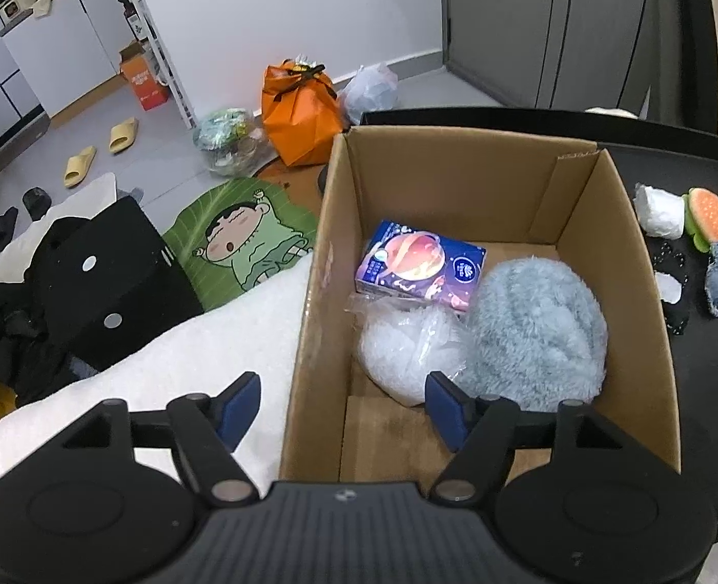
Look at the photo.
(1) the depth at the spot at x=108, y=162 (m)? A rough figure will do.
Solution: 1.18 meters.
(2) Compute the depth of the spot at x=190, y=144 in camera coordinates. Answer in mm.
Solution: 1135 millimeters.
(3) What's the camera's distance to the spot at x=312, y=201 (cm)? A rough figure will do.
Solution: 92 centimeters.
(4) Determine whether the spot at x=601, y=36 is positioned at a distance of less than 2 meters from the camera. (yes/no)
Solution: Yes.
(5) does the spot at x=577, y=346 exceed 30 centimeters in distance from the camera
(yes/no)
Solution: No.
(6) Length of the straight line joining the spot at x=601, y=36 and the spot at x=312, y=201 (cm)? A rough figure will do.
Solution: 86 centimeters.
